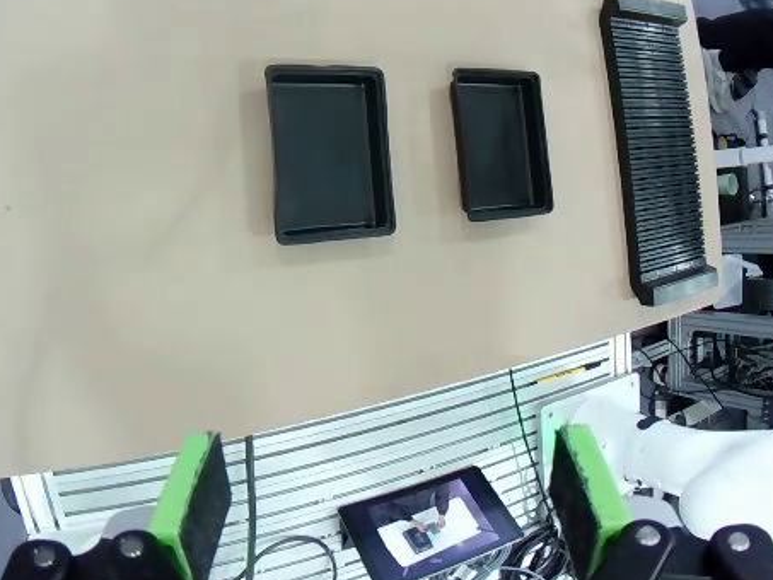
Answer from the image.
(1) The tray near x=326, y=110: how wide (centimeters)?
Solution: Probably around 13.0 centimeters.
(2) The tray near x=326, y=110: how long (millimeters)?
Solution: 189 millimeters or so.
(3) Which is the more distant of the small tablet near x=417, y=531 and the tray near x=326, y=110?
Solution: The small tablet lies farther out.
